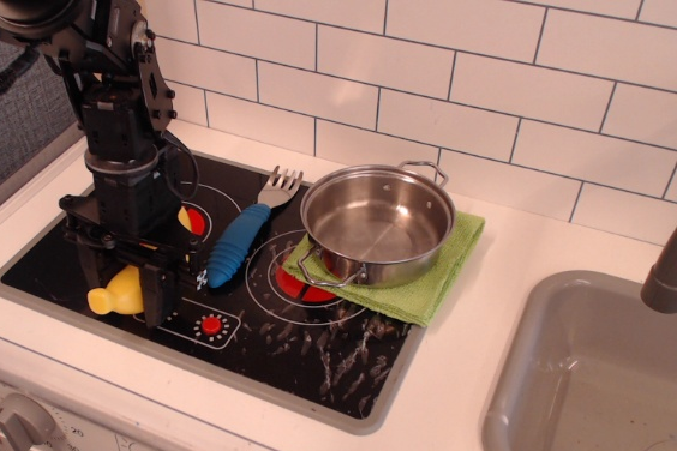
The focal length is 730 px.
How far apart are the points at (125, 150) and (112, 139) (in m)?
0.009
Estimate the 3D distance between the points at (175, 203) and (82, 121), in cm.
7.6
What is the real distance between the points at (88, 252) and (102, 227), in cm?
2.4
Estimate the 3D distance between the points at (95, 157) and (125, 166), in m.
0.017
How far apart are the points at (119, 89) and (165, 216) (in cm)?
8.1
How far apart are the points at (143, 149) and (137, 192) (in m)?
0.024
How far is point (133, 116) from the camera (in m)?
0.376
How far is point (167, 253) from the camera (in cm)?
42.5
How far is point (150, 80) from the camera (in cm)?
36.8
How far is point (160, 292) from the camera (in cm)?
42.8
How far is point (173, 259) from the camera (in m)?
0.428
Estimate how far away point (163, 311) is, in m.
0.456
